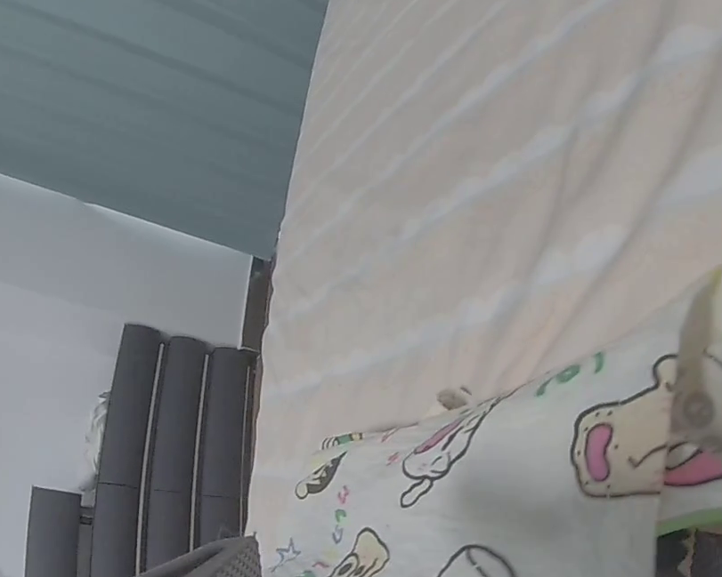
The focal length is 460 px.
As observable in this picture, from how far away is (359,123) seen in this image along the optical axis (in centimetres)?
47.6

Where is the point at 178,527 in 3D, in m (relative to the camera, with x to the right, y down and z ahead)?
(-0.659, 0.804, 1.464)

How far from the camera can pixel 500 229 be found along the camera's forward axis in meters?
0.232

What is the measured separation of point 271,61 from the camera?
1451 mm

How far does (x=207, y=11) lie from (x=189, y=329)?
3.894 ft

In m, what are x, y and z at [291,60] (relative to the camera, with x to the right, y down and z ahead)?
(-0.247, -0.740, 1.452)

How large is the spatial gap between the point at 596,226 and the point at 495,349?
2.94 inches

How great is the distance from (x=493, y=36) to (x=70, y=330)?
1856 mm

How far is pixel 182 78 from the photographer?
4.843 ft

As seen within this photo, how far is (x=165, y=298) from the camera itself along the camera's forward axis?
1.892m

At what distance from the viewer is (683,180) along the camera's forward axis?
0.143m

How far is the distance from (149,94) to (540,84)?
1619mm

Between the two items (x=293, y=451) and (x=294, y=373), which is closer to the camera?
(x=293, y=451)

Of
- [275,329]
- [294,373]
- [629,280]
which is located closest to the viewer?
[629,280]

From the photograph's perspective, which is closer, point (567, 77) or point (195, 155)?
point (567, 77)

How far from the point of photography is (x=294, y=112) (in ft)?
5.352

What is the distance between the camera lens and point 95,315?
66.87 inches

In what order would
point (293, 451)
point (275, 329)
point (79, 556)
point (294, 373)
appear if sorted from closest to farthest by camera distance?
point (293, 451) < point (294, 373) < point (275, 329) < point (79, 556)

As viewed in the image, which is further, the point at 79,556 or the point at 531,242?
the point at 79,556

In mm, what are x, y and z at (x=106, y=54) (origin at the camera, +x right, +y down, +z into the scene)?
(-850, -748, 1360)

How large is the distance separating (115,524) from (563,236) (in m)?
1.690

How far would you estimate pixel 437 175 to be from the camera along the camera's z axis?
0.303 metres

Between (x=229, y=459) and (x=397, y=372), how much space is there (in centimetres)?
161.7
